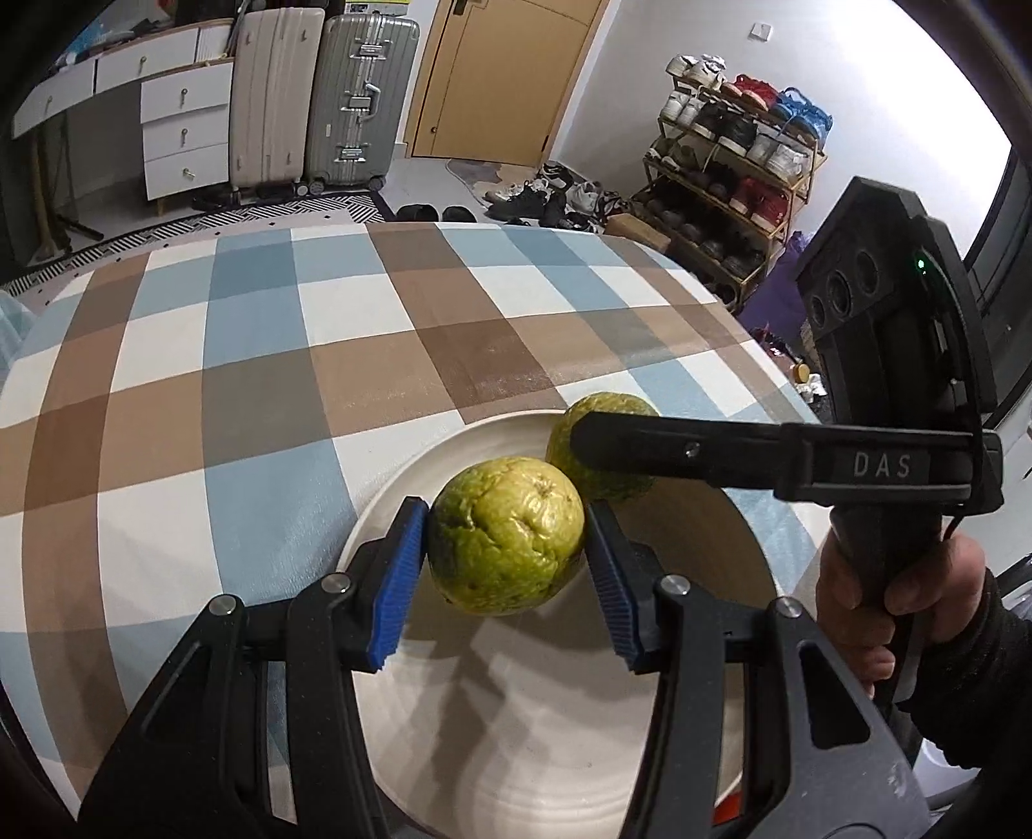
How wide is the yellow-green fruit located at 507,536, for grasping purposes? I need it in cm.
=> 4.4cm
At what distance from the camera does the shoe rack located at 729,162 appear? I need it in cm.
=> 118.0cm
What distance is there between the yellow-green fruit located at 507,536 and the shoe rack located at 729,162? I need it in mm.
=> 1718mm
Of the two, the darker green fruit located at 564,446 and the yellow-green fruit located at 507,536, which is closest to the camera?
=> The yellow-green fruit
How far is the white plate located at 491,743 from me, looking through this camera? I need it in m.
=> 0.103m
